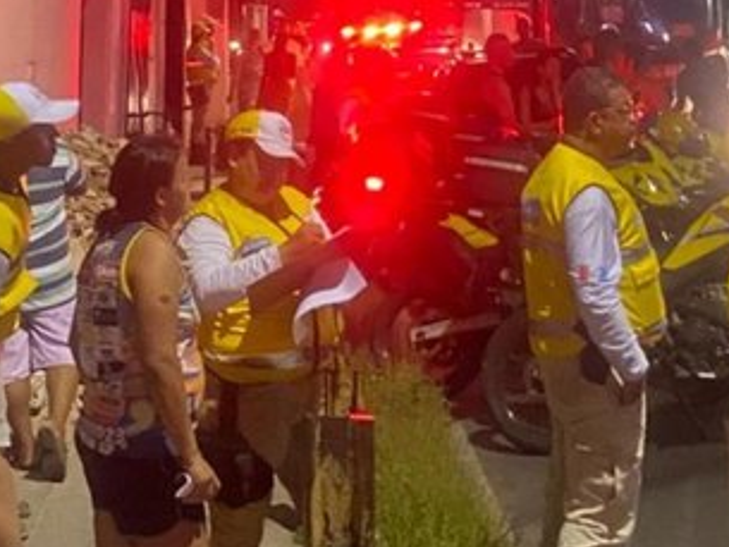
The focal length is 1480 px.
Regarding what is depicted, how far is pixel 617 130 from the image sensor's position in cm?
484

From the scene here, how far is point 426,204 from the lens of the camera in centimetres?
868

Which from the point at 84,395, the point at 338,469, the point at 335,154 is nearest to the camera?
the point at 338,469

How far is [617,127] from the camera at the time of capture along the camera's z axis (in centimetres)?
484

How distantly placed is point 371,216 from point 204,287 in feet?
10.8

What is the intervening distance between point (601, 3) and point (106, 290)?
1739 cm

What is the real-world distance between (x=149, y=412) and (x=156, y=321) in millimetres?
277

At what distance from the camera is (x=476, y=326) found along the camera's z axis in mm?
8331

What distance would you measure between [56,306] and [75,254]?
14.4 feet

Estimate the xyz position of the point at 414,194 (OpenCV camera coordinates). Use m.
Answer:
(0.30, -0.48, 8.85)

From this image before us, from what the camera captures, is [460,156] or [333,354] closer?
[333,354]

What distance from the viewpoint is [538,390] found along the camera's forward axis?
7.56 metres

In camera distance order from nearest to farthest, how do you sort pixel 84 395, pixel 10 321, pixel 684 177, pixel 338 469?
pixel 338 469 → pixel 84 395 → pixel 10 321 → pixel 684 177

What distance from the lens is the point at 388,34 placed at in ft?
66.1

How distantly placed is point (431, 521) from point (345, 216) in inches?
162

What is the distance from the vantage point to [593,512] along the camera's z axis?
16.0 feet

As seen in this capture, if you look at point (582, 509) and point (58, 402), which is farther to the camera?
point (58, 402)

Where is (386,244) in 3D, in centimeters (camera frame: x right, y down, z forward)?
(13, -17, 863)

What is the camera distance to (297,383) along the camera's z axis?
4.70 m

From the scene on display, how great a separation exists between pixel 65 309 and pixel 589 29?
14.9 m

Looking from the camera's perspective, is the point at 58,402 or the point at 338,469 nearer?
the point at 338,469

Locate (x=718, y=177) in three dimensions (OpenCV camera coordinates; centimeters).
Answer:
(188, -51, 774)

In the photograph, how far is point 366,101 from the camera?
1182cm
